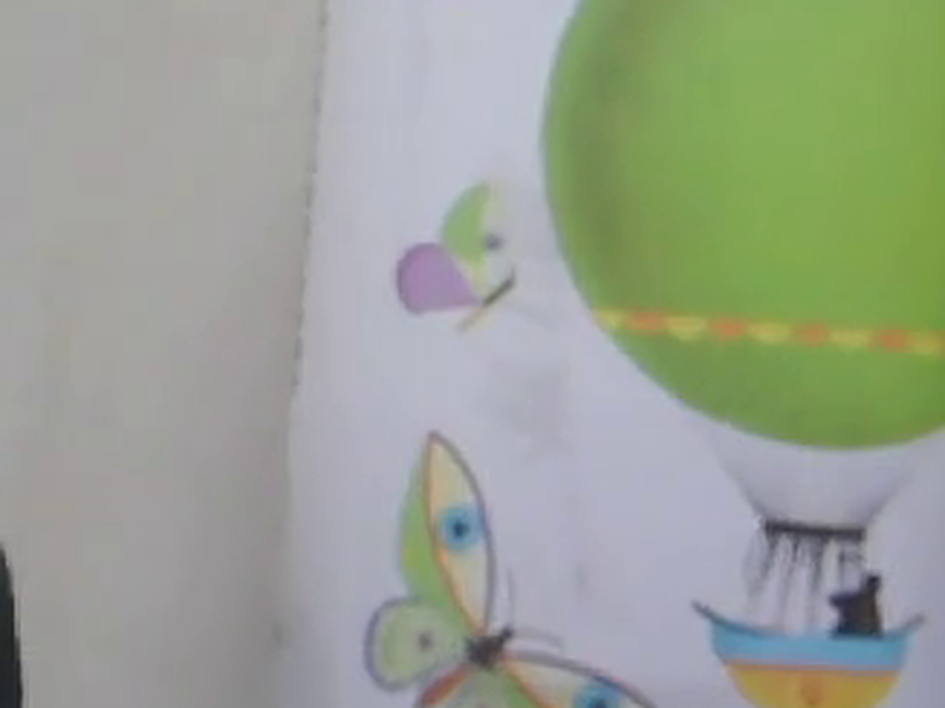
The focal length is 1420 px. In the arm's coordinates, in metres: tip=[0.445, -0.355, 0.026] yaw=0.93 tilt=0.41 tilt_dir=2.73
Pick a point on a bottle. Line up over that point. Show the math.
Bottle: pixel (674, 261)
Going straight down, the gripper lands at: (601, 649)
Error right in the picture ≈ 0.007 m
Error up in the picture ≈ 0.032 m
Picture right, in the arm's axes = (cos(yaw), sin(yaw)) = (cos(0.93), sin(0.93)) = (0.598, 0.802)
Picture up, in the arm's axes = (-sin(yaw), cos(yaw)) = (-0.802, 0.598)
Move = error right × picture right + error up × picture up = 0.007 × (0.598, 0.802) + 0.032 × (-0.802, 0.598) = (-0.021, 0.025) m
New position = tip + move = (0.445, -0.355) + (-0.021, 0.025) = (0.424, -0.330) m
Length of the move = √((-0.021)² + 0.025²) = 0.033 m
Lined up to begin with (within 0.02 m)? 0.033 ≥ 0.02, so no
